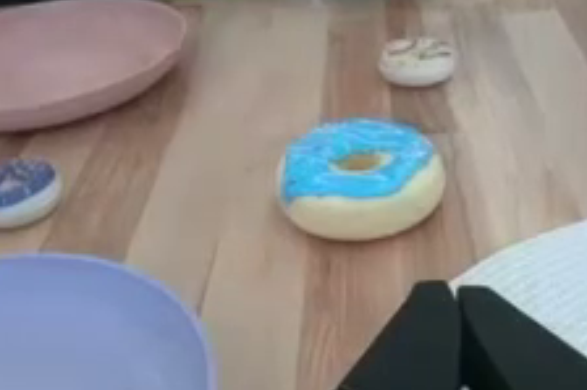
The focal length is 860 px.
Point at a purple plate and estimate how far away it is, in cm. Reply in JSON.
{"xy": [6, 378], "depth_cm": 33.4}
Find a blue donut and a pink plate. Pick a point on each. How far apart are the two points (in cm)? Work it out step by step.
Blue donut: pixel (321, 168), depth ≈ 41.2 cm
Pink plate: pixel (45, 61), depth ≈ 61.8 cm
Offset across the image ≈ 22.6 cm
Depth offset = 61.8 - 41.2 = 20.6 cm
Straight-line distance = sqrt(offset across the image^2 + depth offset^2) = sqrt(22.6^2 + 20.6^2) = 30.6 cm
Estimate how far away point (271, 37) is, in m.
0.64
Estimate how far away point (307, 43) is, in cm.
62.6
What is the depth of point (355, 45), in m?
0.61
